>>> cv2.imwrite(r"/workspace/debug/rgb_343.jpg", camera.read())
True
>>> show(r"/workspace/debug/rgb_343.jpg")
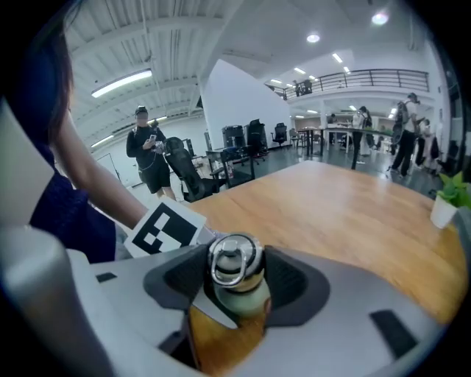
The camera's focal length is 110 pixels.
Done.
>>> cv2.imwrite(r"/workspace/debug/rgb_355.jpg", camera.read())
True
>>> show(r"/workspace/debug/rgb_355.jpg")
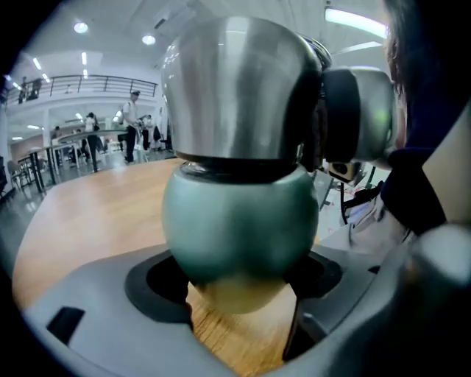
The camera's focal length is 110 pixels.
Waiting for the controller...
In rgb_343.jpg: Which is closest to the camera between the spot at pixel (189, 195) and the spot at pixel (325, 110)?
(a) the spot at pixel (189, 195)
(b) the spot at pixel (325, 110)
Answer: a
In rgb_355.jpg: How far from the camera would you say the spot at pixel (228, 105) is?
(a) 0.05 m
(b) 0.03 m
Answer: b
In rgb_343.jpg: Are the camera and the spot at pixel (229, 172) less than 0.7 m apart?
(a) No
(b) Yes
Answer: a
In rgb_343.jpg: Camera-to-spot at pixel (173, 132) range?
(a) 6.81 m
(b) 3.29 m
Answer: b
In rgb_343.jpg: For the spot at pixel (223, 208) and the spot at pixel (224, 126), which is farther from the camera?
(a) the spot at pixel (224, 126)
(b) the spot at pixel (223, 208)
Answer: a
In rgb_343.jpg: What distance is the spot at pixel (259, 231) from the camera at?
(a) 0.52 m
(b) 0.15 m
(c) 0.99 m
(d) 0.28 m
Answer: d
